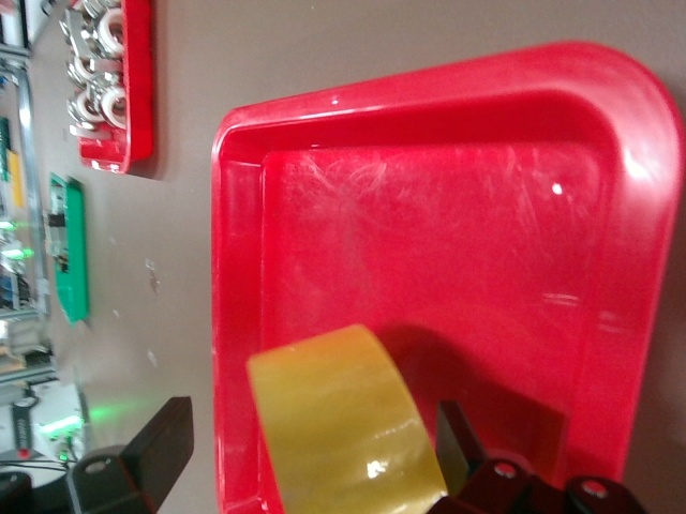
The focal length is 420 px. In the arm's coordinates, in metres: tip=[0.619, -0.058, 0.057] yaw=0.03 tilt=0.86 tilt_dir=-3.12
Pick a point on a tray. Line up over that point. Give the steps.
Tray: pixel (450, 237)
Where the gripper would land: (318, 409)
Gap right in the image ≈ 0.022 m
Gap up in the image ≈ 0.066 m
Image right, in the arm's axes = (cos(yaw), sin(yaw)) = (cos(0.03), sin(0.03)) = (1.000, 0.030)
Image up, in the arm's axes = (-sin(yaw), cos(yaw)) = (-0.030, 1.000)
Move = gap right · image right + gap up · image up = 0.022 · (1.000, 0.030) + 0.066 · (-0.030, 1.000) = (0.020, 0.067) m
Target = tip + move = (0.619, -0.058) + (0.020, 0.067) = (0.639, 0.009) m
Length of the move = √(0.020² + 0.067²) = 0.070 m
Lined up before the move (within 0.02 m)? 0.070 ≥ 0.02, so no
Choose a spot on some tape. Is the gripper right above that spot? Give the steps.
Tape: pixel (343, 429)
Where the gripper would land: (318, 409)
Gap right in the image ≈ 0.022 m
Gap up in the image ≈ 0.002 m
Image right, in the arm's axes = (cos(yaw), sin(yaw)) = (cos(0.03), sin(0.03)) = (1.000, 0.030)
Image up, in the arm's axes = (-sin(yaw), cos(yaw)) = (-0.030, 1.000)
Move = gap right · image right + gap up · image up = 0.022 · (1.000, 0.030) + 0.002 · (-0.030, 1.000) = (0.022, 0.003) m
Target = tip + move = (0.619, -0.058) + (0.022, 0.003) = (0.641, -0.055) m
Length of the move = √(0.022² + 0.003²) = 0.022 m
Lined up (within 0.02 m)? 0.022 ≥ 0.02, so no
